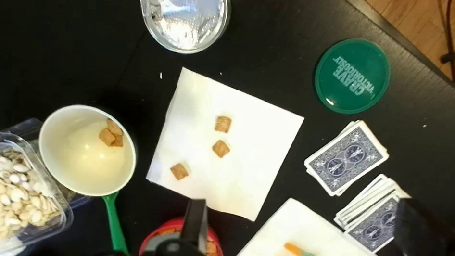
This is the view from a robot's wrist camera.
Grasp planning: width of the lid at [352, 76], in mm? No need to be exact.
89 mm

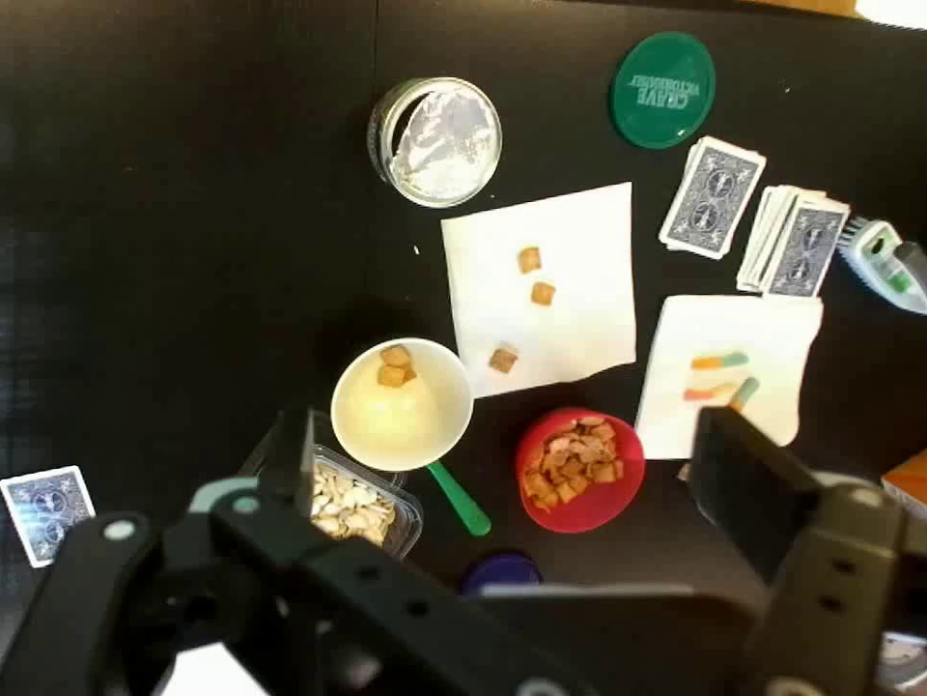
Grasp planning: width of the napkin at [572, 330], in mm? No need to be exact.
164 mm

